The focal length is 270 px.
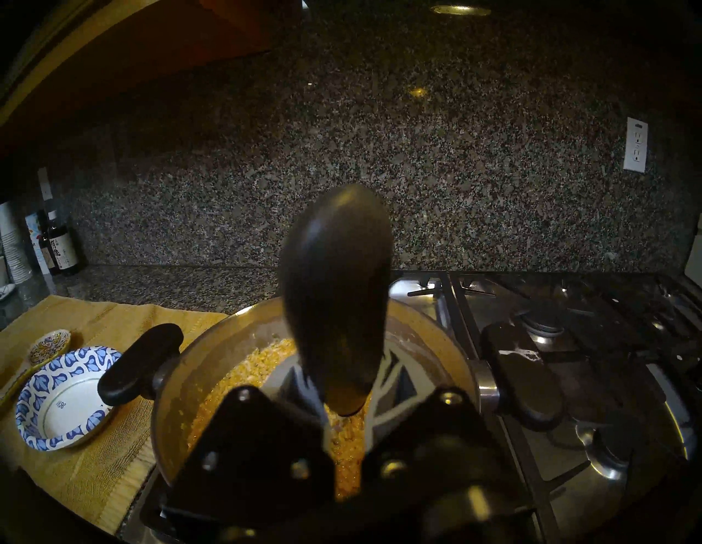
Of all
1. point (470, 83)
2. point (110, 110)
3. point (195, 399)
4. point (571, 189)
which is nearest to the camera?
point (195, 399)

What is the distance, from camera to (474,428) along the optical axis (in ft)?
0.208

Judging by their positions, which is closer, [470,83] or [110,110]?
[470,83]

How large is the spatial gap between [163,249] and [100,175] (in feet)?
0.895

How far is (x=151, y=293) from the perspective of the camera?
1.832ft

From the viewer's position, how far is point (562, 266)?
54.5 cm

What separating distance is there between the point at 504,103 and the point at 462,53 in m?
0.117

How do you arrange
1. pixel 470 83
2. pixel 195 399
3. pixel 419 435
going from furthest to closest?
pixel 470 83, pixel 195 399, pixel 419 435

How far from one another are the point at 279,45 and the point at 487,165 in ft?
1.488

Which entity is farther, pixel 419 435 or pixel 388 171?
pixel 388 171

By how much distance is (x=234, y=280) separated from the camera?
599mm

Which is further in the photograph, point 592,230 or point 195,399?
point 592,230

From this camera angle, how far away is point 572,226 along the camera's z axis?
506 millimetres

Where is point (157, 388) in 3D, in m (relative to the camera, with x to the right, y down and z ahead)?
(-0.130, 0.081, 0.164)

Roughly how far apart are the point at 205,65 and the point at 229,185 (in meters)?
0.252

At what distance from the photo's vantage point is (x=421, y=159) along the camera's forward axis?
0.500 m

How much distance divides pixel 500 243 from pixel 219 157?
628 millimetres

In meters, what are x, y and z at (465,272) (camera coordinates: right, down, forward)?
(0.241, 0.005, 0.529)

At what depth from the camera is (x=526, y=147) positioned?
460mm

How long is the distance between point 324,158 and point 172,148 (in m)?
0.357

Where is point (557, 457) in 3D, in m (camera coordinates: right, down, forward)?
(0.216, 0.193, 0.218)

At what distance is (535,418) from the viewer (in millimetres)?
123

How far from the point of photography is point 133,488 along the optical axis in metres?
0.189
